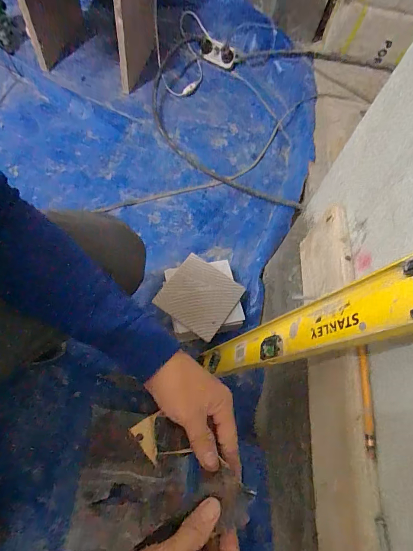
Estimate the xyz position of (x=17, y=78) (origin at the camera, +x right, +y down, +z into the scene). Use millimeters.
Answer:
(-559, -578, 986)

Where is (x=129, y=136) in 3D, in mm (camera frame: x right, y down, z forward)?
(-218, -390, 942)

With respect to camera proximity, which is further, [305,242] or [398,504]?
[305,242]

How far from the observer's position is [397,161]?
1.100 feet

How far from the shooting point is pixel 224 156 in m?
0.96

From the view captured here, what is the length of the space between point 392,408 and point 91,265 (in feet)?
1.27

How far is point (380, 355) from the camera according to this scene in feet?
1.04

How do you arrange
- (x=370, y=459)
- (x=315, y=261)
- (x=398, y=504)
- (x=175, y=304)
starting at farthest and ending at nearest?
(x=175, y=304)
(x=315, y=261)
(x=370, y=459)
(x=398, y=504)

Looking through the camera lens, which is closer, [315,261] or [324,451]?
[324,451]

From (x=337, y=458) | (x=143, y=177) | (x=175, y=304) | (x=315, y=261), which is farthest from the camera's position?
(x=143, y=177)

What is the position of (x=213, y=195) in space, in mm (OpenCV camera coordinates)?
(20, -214, 893)

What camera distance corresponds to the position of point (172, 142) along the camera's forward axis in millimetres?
960

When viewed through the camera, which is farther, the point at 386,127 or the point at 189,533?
the point at 386,127

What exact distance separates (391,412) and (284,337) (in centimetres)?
13.7

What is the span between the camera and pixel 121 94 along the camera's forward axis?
1016 millimetres

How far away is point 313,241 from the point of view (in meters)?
0.46

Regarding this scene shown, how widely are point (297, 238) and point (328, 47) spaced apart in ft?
2.96

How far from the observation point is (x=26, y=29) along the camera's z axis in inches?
38.77

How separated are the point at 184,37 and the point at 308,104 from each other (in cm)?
45.8

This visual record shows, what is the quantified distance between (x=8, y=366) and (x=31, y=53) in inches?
40.73

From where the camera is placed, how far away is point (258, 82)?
3.604ft

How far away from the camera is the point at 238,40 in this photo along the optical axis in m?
1.23

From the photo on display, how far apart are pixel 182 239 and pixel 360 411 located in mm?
595
